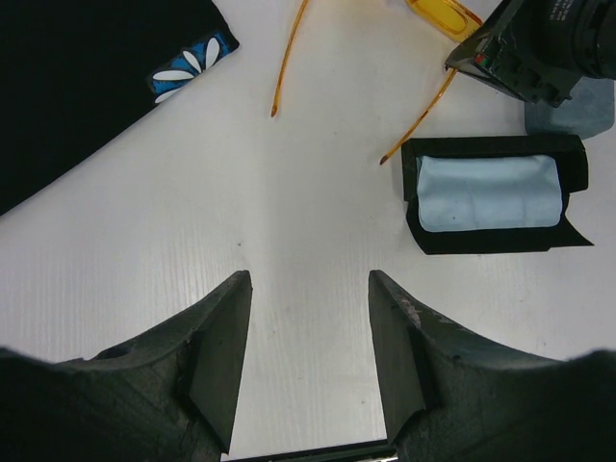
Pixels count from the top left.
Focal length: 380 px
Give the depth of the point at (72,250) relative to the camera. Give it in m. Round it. Around 0.30 m.
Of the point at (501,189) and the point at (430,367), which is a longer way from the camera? The point at (501,189).
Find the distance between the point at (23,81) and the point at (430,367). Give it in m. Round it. Around 0.35 m.
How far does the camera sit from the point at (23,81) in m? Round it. Around 0.28 m.
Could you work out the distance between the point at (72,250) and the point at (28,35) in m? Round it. Around 0.17 m.
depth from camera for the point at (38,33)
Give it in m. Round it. Around 0.29 m.
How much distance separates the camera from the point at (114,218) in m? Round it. Around 0.30 m.
